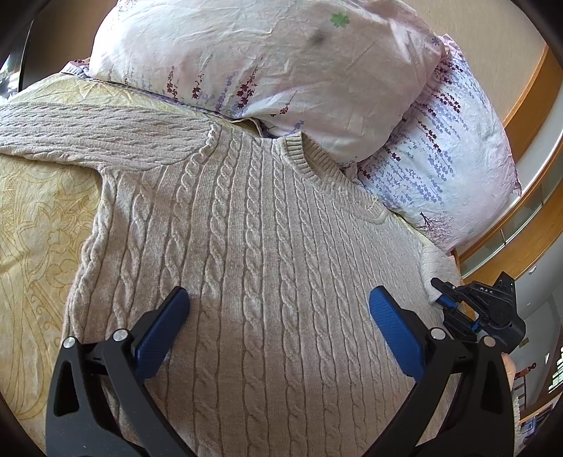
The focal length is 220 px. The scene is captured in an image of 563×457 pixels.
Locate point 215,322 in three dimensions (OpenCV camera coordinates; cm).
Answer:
(-3.6, 5.1, 10.7)

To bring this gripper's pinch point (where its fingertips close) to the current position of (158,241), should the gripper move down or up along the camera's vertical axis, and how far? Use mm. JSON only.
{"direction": "up", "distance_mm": 28}

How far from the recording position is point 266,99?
0.787 feet

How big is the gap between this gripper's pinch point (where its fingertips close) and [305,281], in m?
0.037

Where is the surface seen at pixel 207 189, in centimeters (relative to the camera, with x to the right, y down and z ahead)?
(-5.9, -3.2, 16.6)

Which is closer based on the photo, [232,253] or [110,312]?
[110,312]

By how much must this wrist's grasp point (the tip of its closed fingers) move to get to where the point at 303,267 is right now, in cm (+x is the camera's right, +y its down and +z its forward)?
(1.9, -0.4, 4.1)

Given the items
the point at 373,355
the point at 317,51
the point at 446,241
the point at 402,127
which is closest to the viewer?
the point at 373,355

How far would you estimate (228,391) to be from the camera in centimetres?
8.5

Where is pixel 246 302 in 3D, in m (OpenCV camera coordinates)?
(-0.021, 0.045, 0.126)

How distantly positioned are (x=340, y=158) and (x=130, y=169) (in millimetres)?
289

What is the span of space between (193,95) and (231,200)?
0.582 ft

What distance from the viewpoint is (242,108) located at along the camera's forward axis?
10.04 inches

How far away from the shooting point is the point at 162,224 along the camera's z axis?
120 millimetres

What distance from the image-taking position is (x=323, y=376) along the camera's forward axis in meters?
0.115

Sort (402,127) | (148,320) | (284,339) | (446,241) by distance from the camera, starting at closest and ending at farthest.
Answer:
(148,320)
(284,339)
(402,127)
(446,241)

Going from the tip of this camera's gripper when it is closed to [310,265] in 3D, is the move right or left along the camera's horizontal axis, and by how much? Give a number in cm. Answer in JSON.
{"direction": "right", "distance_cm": 2.5}

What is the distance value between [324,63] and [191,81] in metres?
0.167

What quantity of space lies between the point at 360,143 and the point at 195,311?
31.2 cm

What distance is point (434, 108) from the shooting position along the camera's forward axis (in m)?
0.276

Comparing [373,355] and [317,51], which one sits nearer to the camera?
[373,355]

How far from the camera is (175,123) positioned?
0.662ft

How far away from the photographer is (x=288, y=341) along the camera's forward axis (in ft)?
0.403

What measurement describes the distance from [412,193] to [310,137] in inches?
9.37

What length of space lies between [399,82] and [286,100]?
175mm

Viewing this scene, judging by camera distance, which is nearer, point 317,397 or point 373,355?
point 317,397

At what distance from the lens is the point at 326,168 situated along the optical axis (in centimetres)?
32.1
